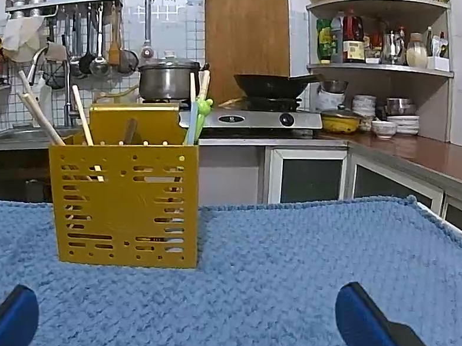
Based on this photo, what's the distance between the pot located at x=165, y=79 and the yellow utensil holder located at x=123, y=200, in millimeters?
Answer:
1086 millimeters
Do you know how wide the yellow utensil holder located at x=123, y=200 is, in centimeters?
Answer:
15.0 centimeters
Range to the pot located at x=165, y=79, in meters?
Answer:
1.366 meters
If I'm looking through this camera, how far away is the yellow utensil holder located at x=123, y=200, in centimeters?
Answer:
36.0 centimeters
